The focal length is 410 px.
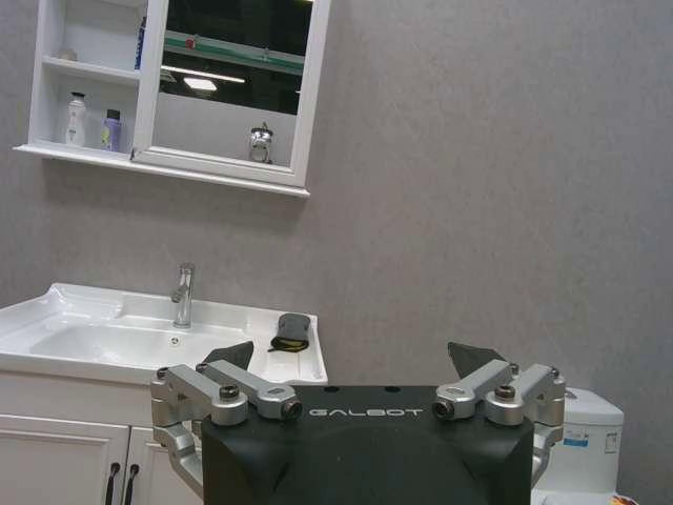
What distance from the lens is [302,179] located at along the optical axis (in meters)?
1.102

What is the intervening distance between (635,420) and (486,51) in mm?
1288

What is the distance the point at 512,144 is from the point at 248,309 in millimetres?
932

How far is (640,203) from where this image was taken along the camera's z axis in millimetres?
1262

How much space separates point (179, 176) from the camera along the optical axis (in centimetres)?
109.7

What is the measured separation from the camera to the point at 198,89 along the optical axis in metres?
1.108

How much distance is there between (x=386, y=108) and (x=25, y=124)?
40.65 inches

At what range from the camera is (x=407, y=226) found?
1.229 m

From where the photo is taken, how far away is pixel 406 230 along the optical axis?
4.037 ft

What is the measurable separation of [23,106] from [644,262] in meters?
1.928

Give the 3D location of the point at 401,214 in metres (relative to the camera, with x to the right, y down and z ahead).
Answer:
(0.212, -0.128, 1.222)

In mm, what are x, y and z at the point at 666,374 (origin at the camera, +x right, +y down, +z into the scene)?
(1112, 387, 1339)

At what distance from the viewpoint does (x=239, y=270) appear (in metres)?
1.225

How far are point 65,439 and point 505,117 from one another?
1362mm

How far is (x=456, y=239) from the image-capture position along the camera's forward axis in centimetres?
124.3

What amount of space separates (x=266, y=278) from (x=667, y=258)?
4.173 feet

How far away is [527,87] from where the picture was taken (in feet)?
3.911

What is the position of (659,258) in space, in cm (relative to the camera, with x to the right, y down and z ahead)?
(105.3, 0.3, 129.0)
